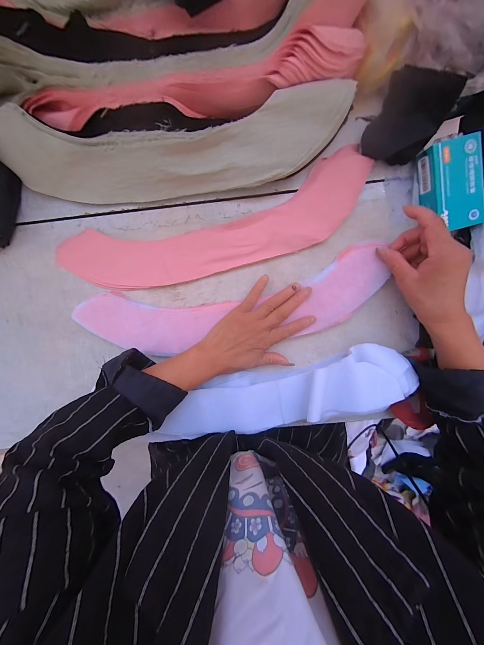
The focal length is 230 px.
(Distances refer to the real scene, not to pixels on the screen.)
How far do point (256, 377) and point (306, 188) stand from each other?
0.264 metres

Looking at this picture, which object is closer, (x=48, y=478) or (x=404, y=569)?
(x=404, y=569)

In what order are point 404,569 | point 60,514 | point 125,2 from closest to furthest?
point 404,569 → point 60,514 → point 125,2

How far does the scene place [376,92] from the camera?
0.921 ft

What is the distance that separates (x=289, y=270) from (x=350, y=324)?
0.117 metres

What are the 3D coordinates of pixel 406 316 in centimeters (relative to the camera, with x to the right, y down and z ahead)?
(23.4, -0.8, 32.0)

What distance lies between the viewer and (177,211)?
0.315m

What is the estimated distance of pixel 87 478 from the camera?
0.225 m

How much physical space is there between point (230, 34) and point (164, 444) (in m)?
0.597

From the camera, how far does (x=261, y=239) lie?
308 mm

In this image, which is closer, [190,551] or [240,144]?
[190,551]

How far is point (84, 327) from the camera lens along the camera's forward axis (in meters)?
0.334

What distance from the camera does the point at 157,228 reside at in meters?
0.318

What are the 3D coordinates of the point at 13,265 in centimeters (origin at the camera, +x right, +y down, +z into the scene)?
(-33.3, -8.4, 32.9)

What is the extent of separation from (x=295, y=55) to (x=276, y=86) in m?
0.027

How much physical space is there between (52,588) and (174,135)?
1.352 feet

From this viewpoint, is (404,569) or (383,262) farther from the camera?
(383,262)

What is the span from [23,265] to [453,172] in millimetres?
576

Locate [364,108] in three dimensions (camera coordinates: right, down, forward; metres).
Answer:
(0.155, -0.272, 0.287)

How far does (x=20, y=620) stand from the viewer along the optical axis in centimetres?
14.4

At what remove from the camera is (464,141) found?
255 millimetres

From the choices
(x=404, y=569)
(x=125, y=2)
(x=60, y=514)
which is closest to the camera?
(x=404, y=569)

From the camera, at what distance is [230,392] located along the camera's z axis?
30.9 cm
